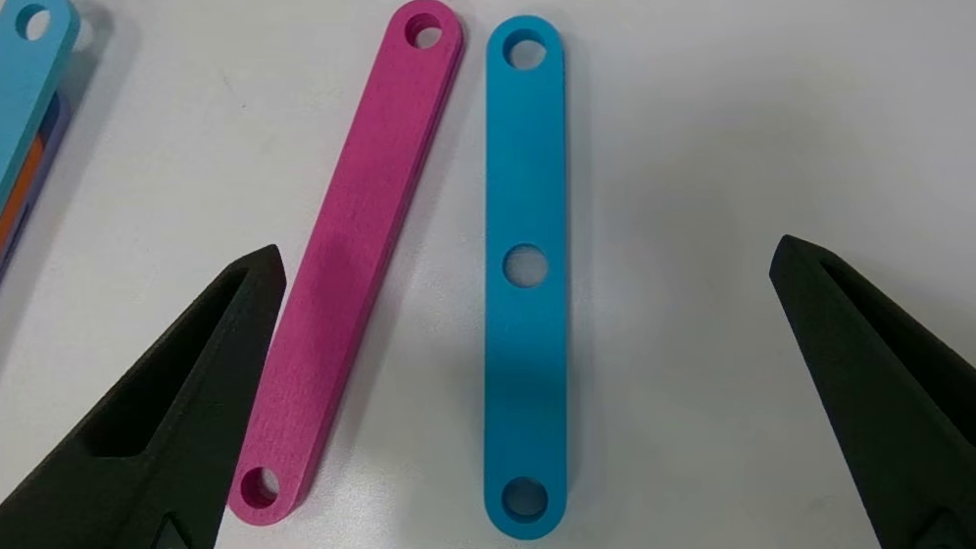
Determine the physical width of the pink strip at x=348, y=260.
Roughly 20 mm

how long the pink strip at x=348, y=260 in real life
Roughly 127 mm

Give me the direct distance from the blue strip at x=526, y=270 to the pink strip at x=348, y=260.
Roughly 41 mm

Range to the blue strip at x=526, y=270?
Roughly 148 mm

